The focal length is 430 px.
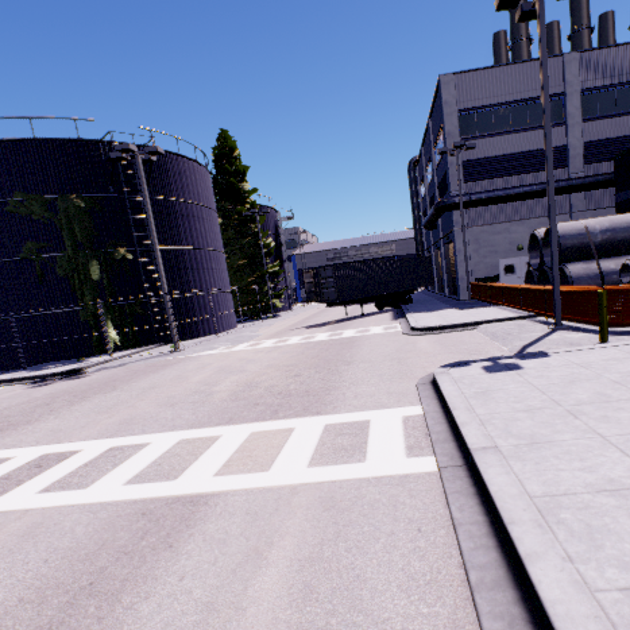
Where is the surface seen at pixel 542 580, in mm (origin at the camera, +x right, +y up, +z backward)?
(1582, -1845, -2699)

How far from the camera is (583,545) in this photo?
300cm

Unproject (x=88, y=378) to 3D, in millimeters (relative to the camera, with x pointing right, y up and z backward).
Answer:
(-9384, -2756, -18975)

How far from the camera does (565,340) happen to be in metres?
11.4

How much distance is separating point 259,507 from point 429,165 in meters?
42.8

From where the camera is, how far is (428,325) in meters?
17.7

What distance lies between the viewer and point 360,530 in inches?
165

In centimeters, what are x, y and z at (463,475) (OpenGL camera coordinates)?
(177, -191, -483)

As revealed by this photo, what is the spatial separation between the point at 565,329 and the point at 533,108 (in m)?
22.6

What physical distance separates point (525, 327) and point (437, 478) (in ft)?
37.8

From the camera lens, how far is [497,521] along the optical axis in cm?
376

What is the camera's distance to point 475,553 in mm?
3420

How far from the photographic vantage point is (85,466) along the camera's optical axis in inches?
302

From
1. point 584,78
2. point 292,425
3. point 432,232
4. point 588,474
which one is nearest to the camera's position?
point 588,474

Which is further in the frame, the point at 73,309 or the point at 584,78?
the point at 584,78

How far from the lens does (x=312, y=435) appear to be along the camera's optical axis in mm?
7352

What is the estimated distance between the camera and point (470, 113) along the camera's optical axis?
29829mm

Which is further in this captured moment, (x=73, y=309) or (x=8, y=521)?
(x=73, y=309)

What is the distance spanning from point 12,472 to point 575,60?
35786mm

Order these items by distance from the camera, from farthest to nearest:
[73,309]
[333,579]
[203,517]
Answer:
[73,309]
[203,517]
[333,579]

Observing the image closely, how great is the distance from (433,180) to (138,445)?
35817 mm

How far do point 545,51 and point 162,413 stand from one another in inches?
582
